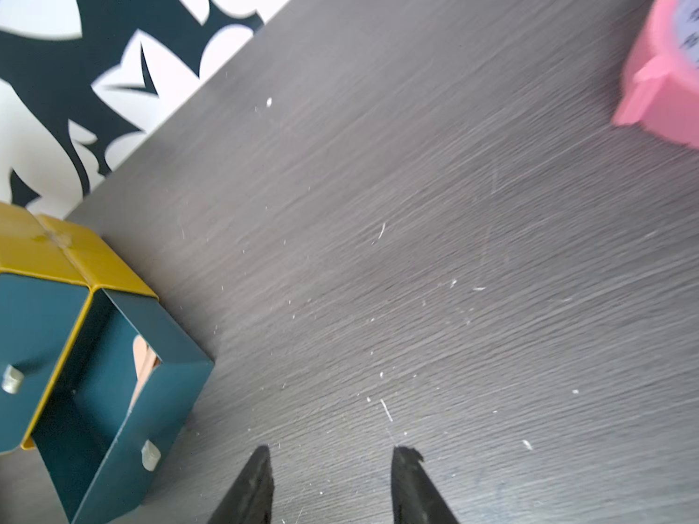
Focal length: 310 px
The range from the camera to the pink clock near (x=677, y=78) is 16.5 centimeters.
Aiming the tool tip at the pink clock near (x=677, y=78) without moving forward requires 17.6 centimeters right and 10.4 centimeters up.
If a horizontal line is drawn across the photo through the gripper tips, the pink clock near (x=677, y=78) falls above it.
